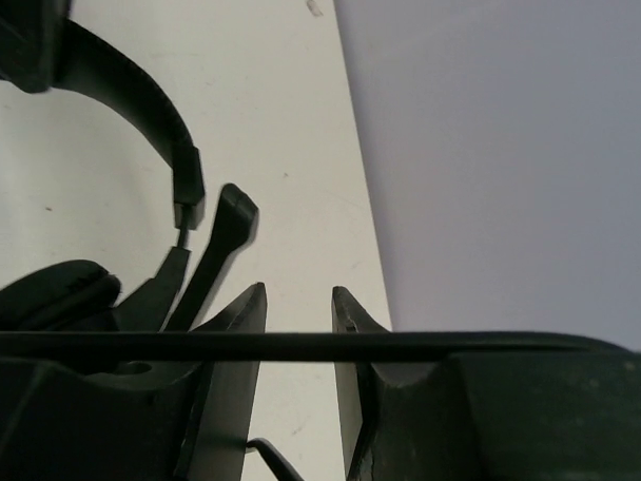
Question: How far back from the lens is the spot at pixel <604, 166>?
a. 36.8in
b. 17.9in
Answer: b.

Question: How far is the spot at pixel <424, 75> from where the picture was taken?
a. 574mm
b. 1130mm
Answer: a.

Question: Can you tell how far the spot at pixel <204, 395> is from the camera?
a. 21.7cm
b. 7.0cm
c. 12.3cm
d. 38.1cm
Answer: b.

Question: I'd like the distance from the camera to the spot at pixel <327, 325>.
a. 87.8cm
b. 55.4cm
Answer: b.

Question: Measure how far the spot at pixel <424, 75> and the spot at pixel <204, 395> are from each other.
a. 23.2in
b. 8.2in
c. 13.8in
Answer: a.

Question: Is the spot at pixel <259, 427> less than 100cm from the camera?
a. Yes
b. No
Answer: a.

